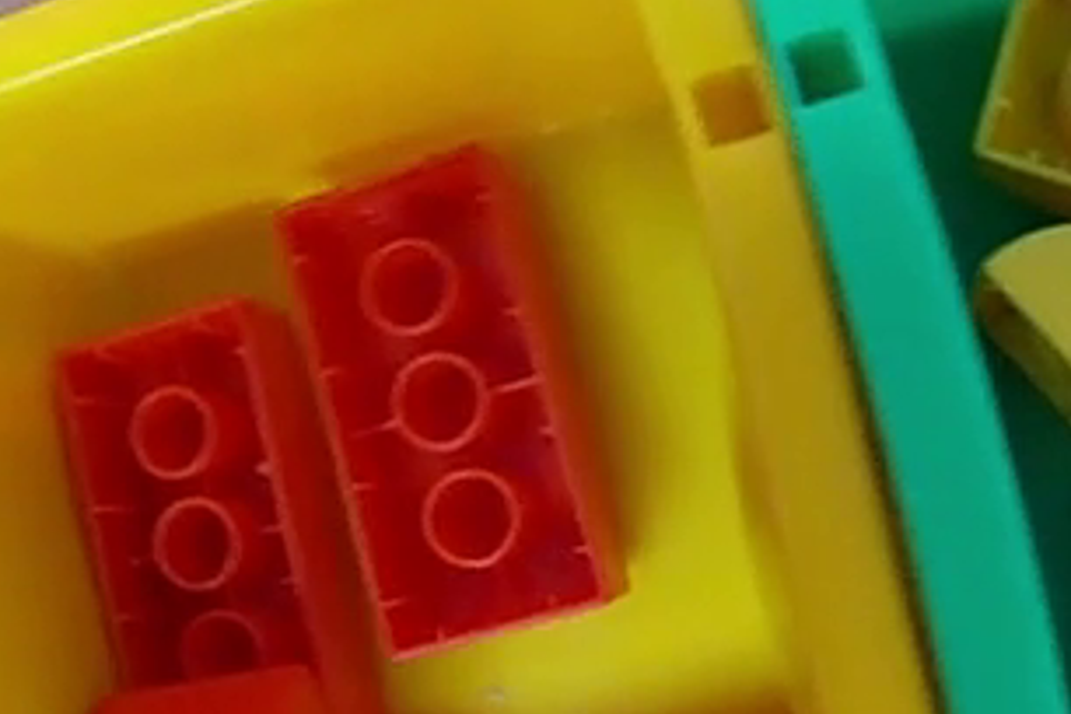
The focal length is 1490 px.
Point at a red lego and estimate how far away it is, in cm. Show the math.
Position in the image: (453, 393)
Opposite edges: (396, 177), (510, 625)
Size in pixels = sqrt((510 - 396)**2 + (625 - 177)**2) = 462 px
Actual size ~ 6.2 cm
Depth = focal length * actual size / size in pixels = 1490 * 6.2 / 462 = 20.0 cm
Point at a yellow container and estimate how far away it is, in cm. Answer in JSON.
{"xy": [71, 173], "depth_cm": 18.6}
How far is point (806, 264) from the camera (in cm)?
13.6
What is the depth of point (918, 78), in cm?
20.2
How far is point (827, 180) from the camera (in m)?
0.13
